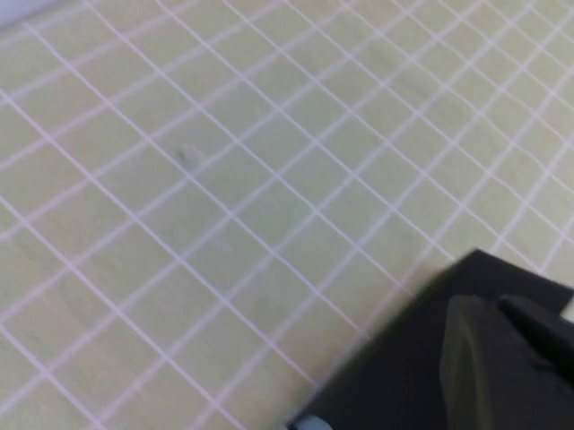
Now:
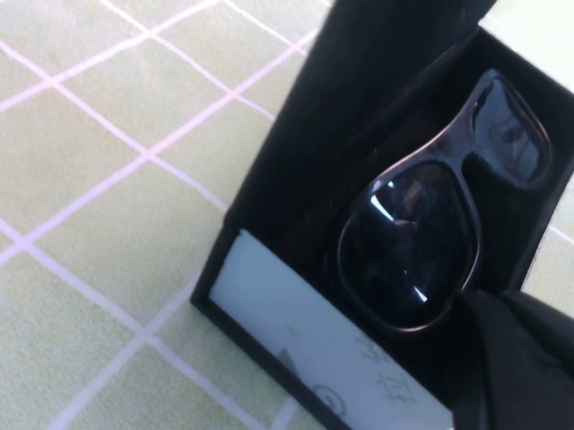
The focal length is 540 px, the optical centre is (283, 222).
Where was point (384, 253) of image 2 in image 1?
out of view
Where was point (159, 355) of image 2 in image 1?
out of view
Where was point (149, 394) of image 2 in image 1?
out of view
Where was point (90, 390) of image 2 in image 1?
out of view
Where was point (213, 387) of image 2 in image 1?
out of view
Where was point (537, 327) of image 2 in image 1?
on the gripper
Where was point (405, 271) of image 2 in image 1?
out of view
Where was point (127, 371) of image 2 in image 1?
out of view
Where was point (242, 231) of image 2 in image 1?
out of view
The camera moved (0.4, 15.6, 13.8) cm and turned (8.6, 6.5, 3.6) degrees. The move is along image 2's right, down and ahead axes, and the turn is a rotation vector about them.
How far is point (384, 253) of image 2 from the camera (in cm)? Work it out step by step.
In image 1: out of view, so can't triangulate
Depth ≈ 15.1 cm
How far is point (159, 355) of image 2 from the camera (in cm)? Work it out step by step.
In image 1: out of view, so can't triangulate
Depth ≈ 14.0 cm
